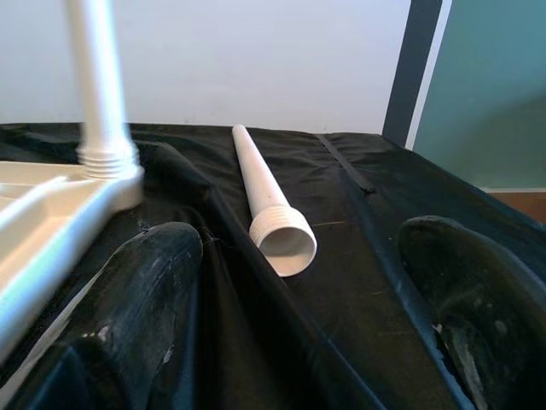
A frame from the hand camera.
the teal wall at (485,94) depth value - 802 mm
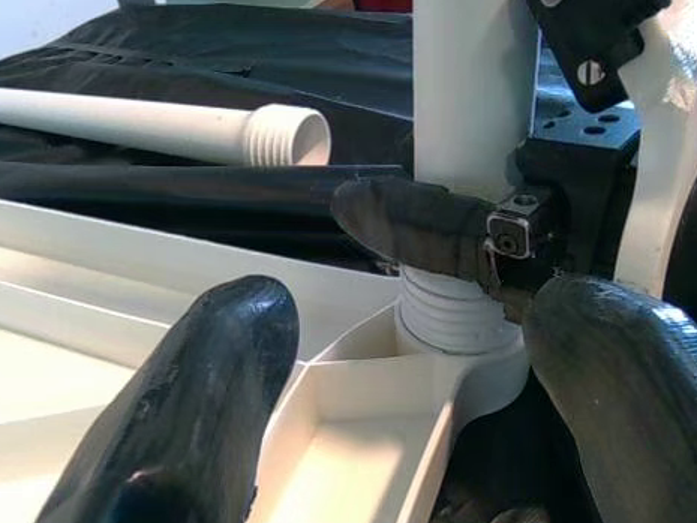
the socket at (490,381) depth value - 193 mm
